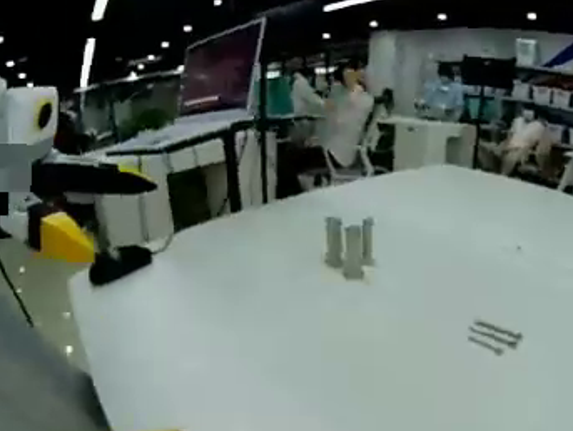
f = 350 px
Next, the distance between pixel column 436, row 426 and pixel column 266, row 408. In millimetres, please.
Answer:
128 millimetres
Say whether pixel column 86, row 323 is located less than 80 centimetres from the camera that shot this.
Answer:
yes
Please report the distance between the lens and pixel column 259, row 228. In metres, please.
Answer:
0.609 metres
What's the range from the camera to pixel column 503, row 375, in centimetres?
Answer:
22.2 centimetres
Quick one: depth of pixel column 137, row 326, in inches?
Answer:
14.8 inches
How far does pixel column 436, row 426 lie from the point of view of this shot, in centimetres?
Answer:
19.4 centimetres
